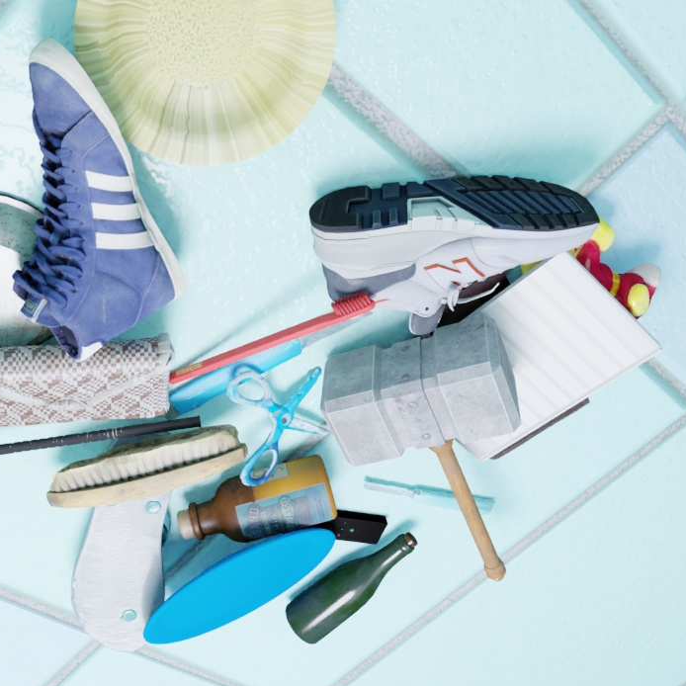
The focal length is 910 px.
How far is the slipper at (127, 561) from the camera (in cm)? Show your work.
Edge pixels: (124, 501), (114, 650)
Actual size across the line of sight ≈ 15.4 cm
Size in the image = sqrt((124 - 114)^2 + (650 - 501)^2) = 149 px
Depth = focal length * actual size / size in the image = 910 * 15.4 / 149 = 94.1 cm
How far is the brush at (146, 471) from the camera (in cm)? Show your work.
Edge pixels: (49, 490), (245, 445)
Actual size across the line of sight ≈ 18.8 cm
Size in the image = sqrt((245 - 49)^2 + (490 - 445)^2) = 201 px
Depth = focal length * actual size / size in the image = 910 * 18.8 / 201 = 85.1 cm
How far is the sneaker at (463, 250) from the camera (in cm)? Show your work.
Edge pixels: (313, 244), (599, 221)
Actual size across the line of sight ≈ 24.7 cm
Size in the image = sqrt((599 - 313)^2 + (244 - 221)^2) = 287 px
Depth = focal length * actual size / size in the image = 910 * 24.7 / 287 = 78.3 cm
